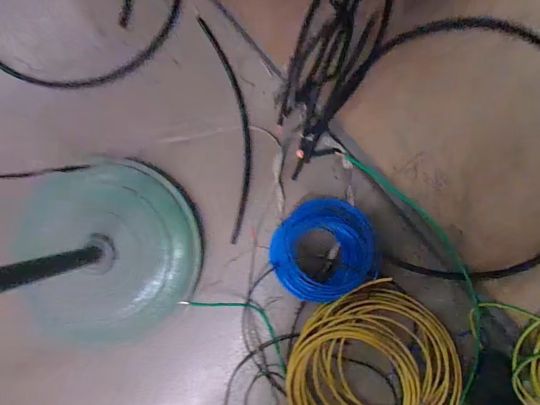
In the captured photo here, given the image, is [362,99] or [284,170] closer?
[362,99]

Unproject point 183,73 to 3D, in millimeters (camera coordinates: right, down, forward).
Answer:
(-189, -286, 727)

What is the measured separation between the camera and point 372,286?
0.669 metres

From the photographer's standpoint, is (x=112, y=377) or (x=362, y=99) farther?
(x=112, y=377)

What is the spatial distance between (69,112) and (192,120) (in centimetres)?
23.7

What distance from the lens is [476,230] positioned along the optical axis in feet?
1.847

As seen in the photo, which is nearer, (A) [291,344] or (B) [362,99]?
(B) [362,99]

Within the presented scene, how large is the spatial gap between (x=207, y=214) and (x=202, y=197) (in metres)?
0.040

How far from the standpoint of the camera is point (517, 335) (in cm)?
55.5

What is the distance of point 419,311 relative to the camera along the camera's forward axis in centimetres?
65.5

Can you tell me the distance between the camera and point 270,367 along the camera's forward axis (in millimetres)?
699

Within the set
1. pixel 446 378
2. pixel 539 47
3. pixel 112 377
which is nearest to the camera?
pixel 539 47

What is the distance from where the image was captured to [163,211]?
70.4 cm

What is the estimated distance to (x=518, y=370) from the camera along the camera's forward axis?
55.6 cm

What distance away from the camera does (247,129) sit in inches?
27.78

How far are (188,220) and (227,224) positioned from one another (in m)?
0.084

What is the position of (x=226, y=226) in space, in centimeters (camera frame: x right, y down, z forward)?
(-9.6, 5.3, 72.4)

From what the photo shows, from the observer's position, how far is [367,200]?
0.667 meters

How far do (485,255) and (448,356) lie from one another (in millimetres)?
234

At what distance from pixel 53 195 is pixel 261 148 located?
15.53 inches

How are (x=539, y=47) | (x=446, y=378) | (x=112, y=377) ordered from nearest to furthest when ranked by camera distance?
1. (x=539, y=47)
2. (x=446, y=378)
3. (x=112, y=377)

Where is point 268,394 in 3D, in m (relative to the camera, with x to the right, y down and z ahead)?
(0.000, 0.418, 0.700)

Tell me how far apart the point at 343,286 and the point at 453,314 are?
24.0cm
